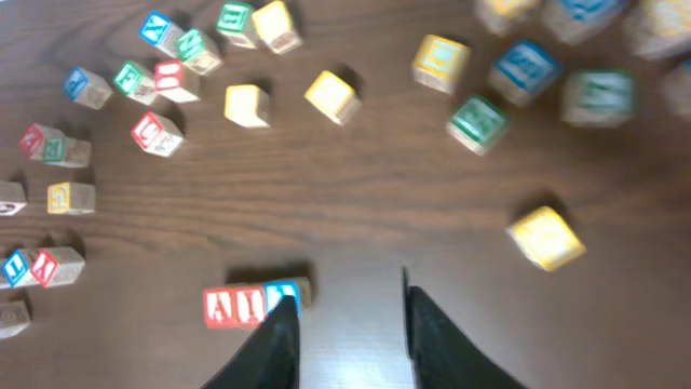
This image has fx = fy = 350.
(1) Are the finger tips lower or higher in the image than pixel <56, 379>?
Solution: higher
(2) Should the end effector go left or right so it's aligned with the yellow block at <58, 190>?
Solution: left
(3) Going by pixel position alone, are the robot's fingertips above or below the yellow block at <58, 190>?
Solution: below
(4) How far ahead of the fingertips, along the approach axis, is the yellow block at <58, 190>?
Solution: about 26.5 cm
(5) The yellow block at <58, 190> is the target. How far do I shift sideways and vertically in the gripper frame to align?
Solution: left by 30.5 cm, down by 8.1 cm
